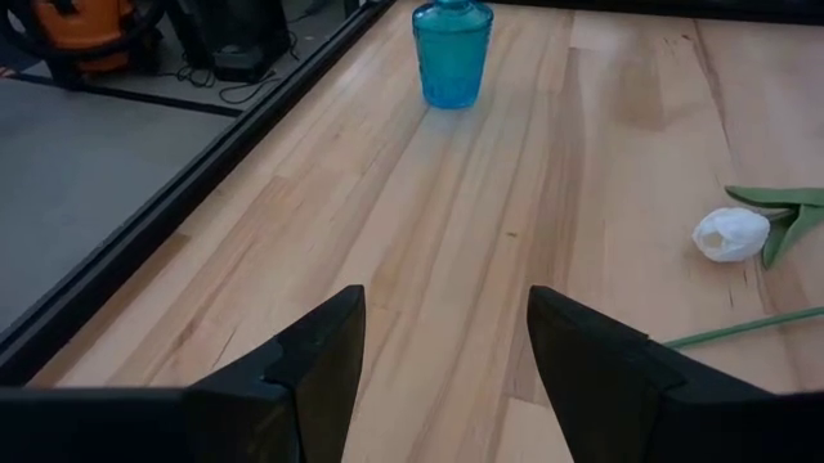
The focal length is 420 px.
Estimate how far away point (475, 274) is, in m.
0.264
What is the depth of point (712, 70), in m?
0.422
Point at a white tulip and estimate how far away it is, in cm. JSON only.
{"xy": [730, 232], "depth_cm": 24.0}
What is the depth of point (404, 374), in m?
0.222
